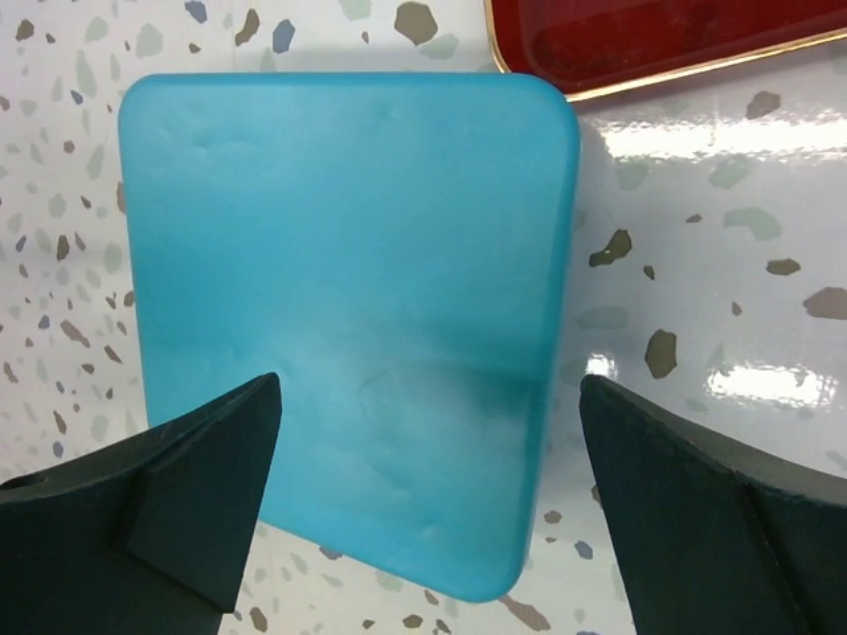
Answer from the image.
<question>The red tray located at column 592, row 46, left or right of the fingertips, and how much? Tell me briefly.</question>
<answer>Roughly 6.1 cm right for the red tray located at column 592, row 46.</answer>
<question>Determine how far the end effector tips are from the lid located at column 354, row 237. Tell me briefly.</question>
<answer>My estimate: 6.3 cm.</answer>
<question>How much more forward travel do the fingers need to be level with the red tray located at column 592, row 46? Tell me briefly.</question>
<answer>I'd say 12.5 cm.</answer>
